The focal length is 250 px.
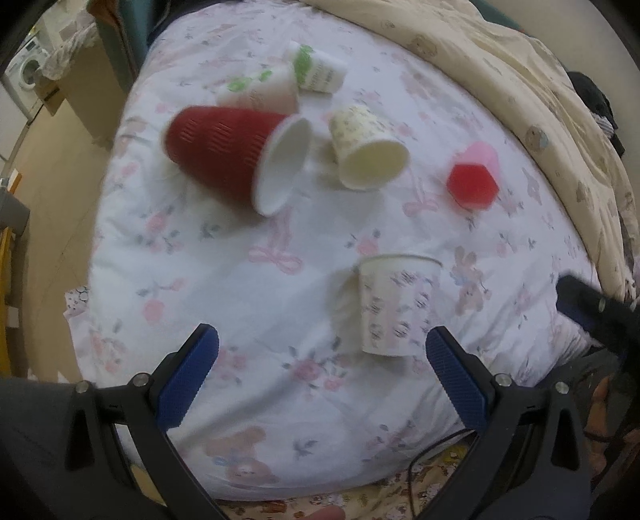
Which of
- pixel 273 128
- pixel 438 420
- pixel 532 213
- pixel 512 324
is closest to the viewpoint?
pixel 273 128

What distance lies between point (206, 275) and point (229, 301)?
30 mm

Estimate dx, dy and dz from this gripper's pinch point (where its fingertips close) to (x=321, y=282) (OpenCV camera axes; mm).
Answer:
(0, -13, 76)

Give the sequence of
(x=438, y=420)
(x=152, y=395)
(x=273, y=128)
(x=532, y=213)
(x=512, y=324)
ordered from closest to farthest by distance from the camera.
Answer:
(x=152, y=395), (x=273, y=128), (x=438, y=420), (x=512, y=324), (x=532, y=213)

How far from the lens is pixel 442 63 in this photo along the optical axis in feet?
1.089

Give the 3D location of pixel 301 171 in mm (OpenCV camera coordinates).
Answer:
(-20, -83, 229)

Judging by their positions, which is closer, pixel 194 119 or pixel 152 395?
pixel 152 395

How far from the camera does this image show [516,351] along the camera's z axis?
0.206 m

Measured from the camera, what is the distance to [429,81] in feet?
1.093

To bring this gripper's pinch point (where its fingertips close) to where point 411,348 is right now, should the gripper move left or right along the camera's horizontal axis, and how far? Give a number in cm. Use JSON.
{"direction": "right", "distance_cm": 6.2}

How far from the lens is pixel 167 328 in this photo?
0.160m

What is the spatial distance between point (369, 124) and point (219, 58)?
290mm

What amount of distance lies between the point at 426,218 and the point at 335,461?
25.1cm

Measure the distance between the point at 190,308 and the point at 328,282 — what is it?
0.383ft

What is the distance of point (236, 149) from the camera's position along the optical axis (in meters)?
0.153

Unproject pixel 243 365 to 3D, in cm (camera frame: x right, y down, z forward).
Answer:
(-6.0, 8.3, 16.8)

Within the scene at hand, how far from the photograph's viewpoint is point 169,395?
2.43 inches

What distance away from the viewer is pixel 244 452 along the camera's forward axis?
14.1cm

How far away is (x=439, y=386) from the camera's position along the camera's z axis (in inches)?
7.27

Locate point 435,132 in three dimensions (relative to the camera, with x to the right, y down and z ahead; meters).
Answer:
(0.163, -0.180, 0.295)

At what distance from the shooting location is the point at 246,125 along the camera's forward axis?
0.152 meters

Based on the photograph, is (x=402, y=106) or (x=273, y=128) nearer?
(x=273, y=128)

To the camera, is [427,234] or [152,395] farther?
[427,234]

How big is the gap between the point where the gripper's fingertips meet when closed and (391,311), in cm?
5.7

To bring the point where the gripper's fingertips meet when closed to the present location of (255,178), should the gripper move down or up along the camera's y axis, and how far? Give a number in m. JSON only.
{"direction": "up", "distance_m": 0.087}

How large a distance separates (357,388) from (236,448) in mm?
112

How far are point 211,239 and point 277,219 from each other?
62 millimetres
